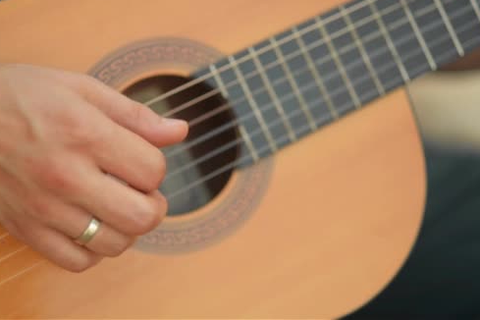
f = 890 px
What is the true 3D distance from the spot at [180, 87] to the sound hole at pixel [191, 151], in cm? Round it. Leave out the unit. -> 5
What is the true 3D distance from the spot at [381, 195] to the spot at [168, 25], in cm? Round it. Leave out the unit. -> 18
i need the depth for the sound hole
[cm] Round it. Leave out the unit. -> 58
